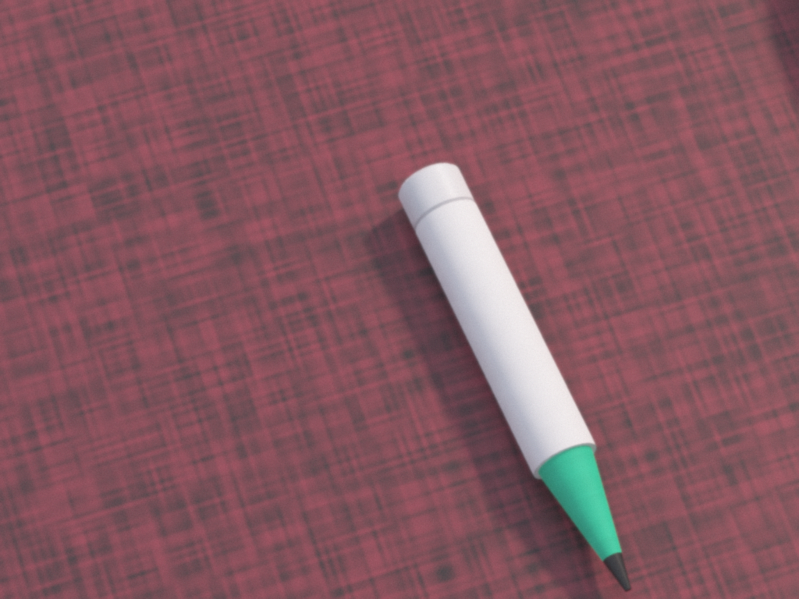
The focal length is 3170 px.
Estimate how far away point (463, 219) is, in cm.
78.0
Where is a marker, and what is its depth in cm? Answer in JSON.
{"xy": [512, 352], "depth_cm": 76.4}
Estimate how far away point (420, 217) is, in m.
0.784
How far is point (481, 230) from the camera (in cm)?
78.0
